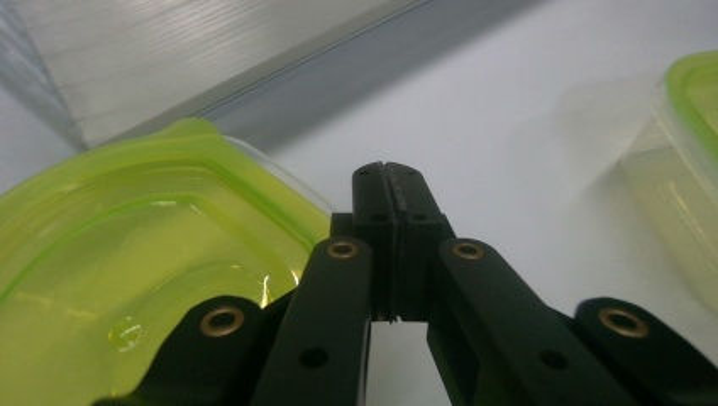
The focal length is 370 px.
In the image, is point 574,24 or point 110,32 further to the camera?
point 574,24

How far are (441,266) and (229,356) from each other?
4.3cm

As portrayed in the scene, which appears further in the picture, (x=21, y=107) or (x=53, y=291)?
(x=21, y=107)

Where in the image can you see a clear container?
(676, 185)

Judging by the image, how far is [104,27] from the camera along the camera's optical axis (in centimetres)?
19.1

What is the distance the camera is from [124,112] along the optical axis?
165 mm

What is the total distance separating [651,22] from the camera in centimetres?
22.7

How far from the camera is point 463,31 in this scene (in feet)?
0.72

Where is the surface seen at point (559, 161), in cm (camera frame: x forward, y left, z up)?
(17.8, -9.9, 2.0)

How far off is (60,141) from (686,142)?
26.5 cm

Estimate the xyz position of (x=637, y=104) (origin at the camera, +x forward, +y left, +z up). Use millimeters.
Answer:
(196, -151, 53)

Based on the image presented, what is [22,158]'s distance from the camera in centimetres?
17.0

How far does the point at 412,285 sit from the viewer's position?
8.5cm

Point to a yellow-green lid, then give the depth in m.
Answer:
(127, 254), 0.142 m

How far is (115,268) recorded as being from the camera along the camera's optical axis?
13.8 centimetres

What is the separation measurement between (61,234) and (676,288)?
248 mm

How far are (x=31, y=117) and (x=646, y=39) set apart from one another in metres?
0.34

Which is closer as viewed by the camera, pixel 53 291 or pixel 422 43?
pixel 53 291

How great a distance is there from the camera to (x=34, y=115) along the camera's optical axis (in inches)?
7.17
